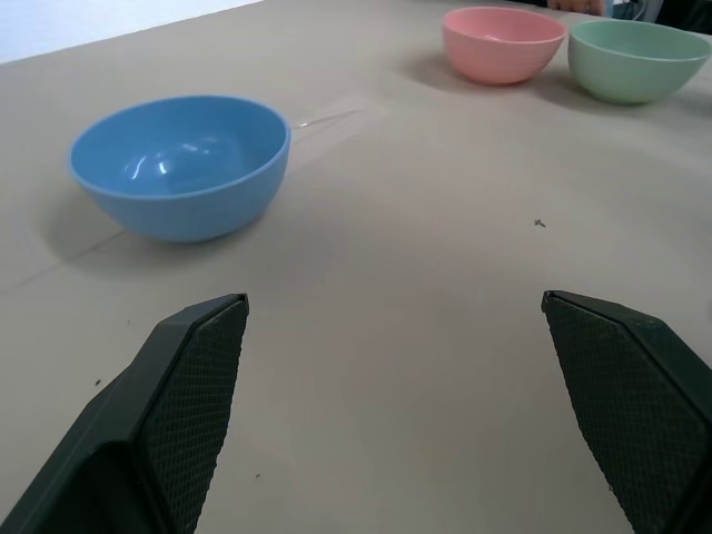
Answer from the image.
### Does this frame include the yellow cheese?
no

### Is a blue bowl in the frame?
yes

